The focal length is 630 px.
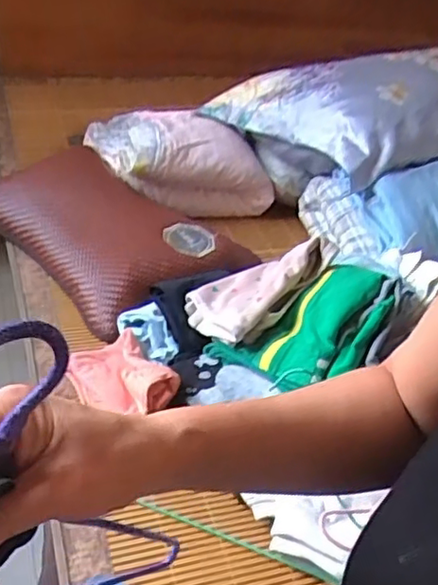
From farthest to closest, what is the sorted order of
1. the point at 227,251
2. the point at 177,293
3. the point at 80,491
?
the point at 227,251 → the point at 177,293 → the point at 80,491

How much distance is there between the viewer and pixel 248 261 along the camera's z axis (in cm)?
102.3

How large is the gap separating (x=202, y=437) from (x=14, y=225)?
0.84m

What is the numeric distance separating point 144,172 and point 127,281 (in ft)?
0.89

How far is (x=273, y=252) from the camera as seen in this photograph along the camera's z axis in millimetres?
1190

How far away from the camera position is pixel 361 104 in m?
1.08

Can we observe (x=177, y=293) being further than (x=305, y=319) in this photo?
Yes

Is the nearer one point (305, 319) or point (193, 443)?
point (193, 443)

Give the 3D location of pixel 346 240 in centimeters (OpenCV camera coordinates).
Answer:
(20.9, -8.3, 106.2)

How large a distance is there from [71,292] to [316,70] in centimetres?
63.6

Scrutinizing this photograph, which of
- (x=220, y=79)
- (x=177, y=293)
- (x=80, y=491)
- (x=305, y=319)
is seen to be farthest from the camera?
(x=220, y=79)

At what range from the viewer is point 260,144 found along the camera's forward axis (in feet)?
4.17

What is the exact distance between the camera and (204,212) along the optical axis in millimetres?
1216

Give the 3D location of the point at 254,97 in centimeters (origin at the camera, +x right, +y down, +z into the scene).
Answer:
(6.5, -37.4, 125.3)

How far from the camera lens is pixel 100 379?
0.79 m

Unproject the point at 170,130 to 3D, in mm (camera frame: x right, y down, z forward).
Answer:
(-92, -304, 1207)

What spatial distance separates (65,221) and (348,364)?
0.59 m

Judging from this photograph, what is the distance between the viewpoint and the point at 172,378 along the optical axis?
0.76 metres

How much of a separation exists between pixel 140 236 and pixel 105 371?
0.36 meters

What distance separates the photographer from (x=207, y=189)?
3.892 ft

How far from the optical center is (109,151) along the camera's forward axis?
4.111ft

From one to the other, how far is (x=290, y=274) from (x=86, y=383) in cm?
28.8

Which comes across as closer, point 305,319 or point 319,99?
point 305,319
